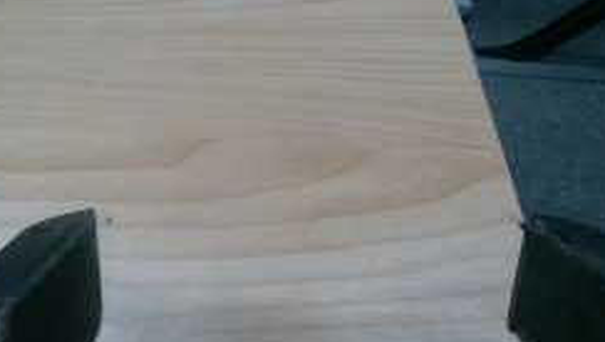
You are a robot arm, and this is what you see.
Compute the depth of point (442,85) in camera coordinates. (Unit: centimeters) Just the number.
20.0
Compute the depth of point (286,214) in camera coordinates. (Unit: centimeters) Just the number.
15.3
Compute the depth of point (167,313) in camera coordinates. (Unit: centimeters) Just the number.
12.8
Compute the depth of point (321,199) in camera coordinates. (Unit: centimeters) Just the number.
15.8
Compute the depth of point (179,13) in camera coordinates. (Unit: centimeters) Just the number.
22.6
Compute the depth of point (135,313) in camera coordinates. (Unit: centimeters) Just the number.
12.7
